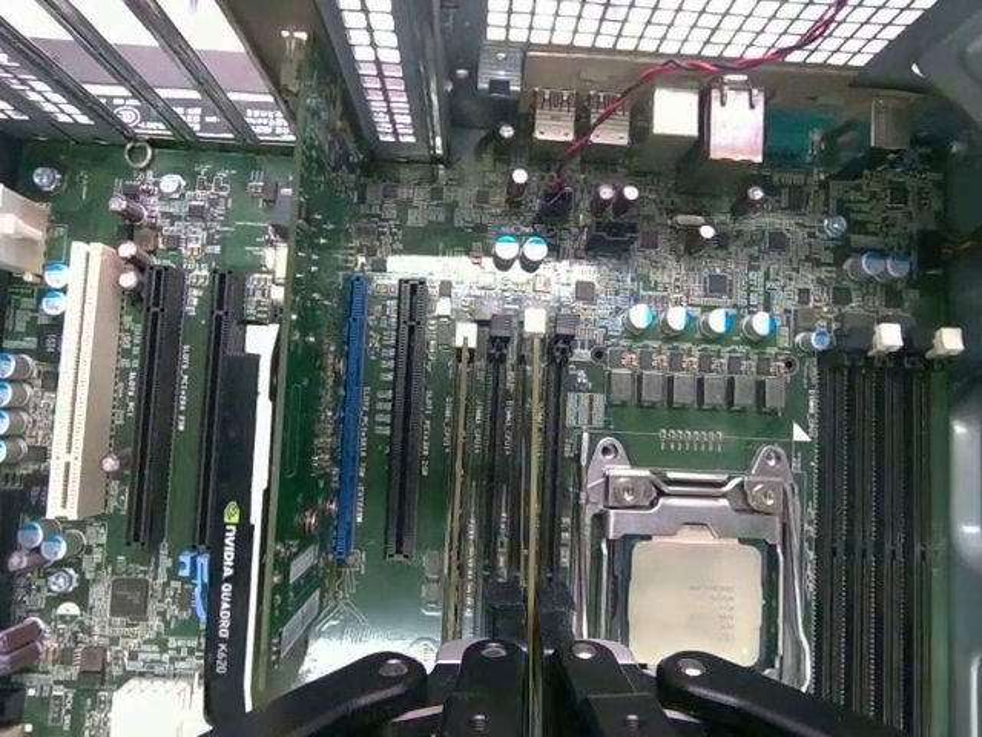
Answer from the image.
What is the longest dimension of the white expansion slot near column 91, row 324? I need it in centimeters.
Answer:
8.5 centimeters.
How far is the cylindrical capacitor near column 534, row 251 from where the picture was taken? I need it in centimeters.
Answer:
19.8 centimeters.
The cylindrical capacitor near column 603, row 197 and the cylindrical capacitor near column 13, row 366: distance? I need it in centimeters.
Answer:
19.6 centimeters.
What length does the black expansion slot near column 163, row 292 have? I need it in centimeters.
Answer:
8.8 centimeters.
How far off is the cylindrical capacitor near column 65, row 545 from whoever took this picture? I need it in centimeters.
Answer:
18.8 centimeters.
